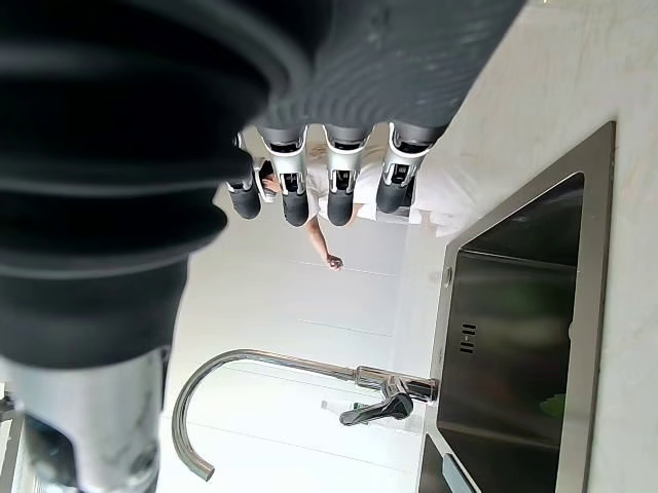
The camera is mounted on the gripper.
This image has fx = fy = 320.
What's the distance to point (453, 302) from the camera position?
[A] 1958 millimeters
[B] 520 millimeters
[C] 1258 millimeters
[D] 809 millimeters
B
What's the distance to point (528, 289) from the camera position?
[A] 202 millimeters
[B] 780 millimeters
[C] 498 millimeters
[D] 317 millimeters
C
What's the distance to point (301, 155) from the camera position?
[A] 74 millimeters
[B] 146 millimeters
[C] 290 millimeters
B
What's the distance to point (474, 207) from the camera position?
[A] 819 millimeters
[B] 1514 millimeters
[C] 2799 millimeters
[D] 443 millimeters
D
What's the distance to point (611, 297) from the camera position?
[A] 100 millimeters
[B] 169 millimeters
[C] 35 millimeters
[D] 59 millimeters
B
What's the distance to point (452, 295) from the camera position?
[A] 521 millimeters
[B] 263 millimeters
A
